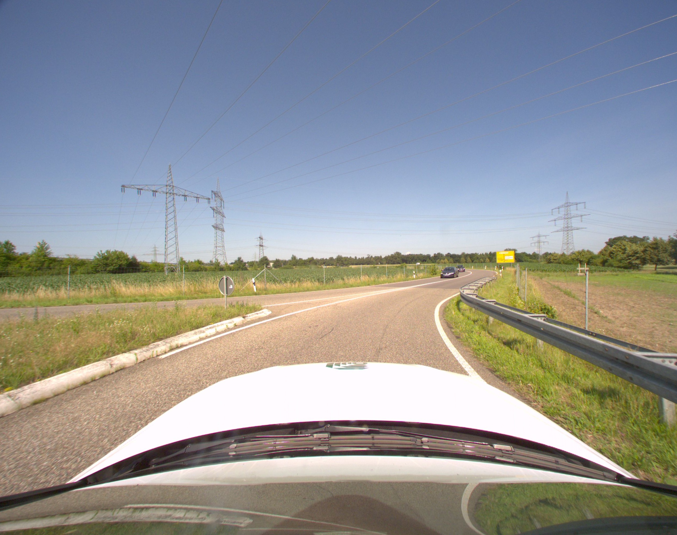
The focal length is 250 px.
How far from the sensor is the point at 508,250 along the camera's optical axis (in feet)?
188

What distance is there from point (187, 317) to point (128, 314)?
197cm

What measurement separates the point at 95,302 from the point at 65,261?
9221 centimetres

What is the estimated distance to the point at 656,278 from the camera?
111ft

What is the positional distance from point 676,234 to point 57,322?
6817 cm

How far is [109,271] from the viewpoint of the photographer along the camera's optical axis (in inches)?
3123

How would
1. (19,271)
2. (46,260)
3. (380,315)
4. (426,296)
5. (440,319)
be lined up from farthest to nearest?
(46,260) → (19,271) → (426,296) → (380,315) → (440,319)

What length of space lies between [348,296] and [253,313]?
6.67 metres

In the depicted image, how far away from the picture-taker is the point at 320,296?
1381 cm

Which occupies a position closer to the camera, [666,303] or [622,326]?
[622,326]

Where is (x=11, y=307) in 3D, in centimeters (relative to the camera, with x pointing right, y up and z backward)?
(-1509, -188, -1154)

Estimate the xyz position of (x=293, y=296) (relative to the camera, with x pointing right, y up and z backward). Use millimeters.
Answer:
(-2762, -1690, -13995)

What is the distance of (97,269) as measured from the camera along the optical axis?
7640 cm

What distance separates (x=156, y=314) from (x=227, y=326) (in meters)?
1.91

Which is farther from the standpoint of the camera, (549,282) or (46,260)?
(46,260)

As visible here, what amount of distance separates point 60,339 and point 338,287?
1587 cm

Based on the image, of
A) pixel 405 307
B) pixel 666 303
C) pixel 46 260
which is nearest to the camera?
pixel 405 307

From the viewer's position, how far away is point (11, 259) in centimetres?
6494

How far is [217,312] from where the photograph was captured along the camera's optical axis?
7029mm

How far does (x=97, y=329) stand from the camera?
482 centimetres

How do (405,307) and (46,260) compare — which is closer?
(405,307)

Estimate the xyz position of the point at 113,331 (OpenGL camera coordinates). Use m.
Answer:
(-4.12, -1.16, -4.54)

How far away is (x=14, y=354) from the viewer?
3.68 meters
